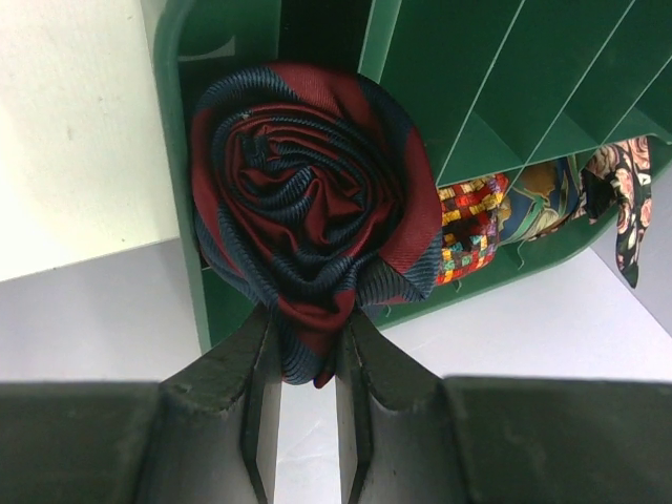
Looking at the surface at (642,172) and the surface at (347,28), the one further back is the surface at (642,172).
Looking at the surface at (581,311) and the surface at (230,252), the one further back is the surface at (581,311).
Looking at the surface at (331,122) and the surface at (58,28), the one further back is the surface at (58,28).
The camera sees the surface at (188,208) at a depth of 136 mm.
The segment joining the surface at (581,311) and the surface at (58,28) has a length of 378 mm.
